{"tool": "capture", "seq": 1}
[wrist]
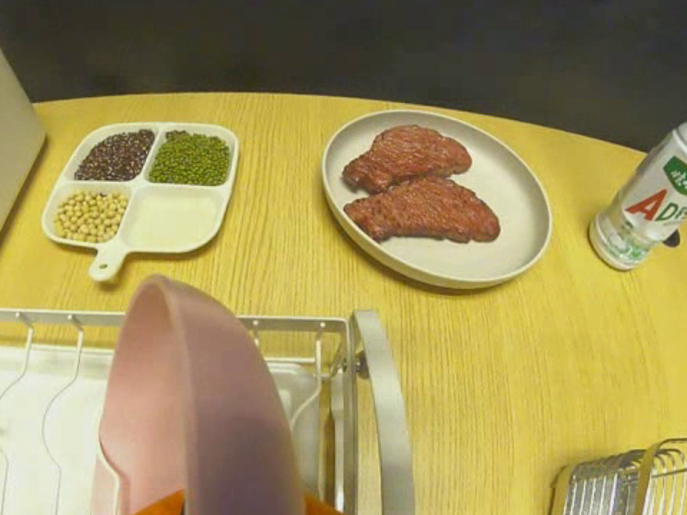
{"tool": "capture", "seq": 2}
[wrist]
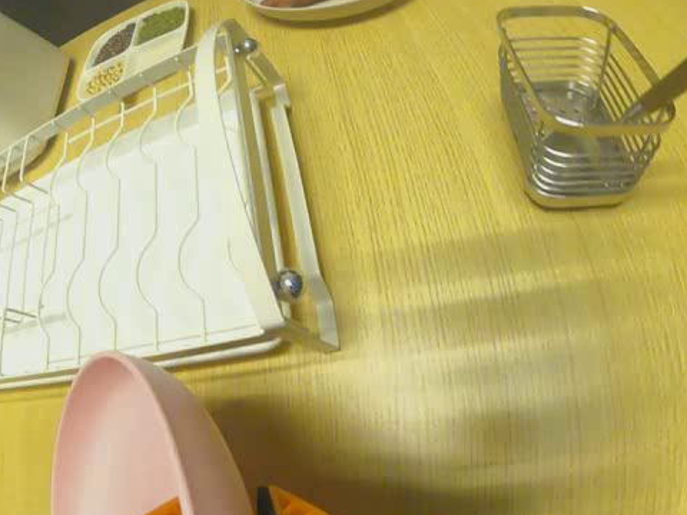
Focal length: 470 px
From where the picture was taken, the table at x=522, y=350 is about 0.244 meters away.
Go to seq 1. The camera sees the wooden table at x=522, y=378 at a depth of 0.305 meters.
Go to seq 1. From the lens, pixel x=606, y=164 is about 0.486 meters away.
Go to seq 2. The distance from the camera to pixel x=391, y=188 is 0.309 meters.
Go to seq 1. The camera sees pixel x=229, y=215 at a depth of 0.365 meters.
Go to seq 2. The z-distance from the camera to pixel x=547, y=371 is 0.235 meters.
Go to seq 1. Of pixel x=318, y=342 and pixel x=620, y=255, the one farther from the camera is pixel x=620, y=255.
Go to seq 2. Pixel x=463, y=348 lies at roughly 0.255 meters from the camera.
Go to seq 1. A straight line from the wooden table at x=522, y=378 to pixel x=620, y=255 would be 0.169 meters long.
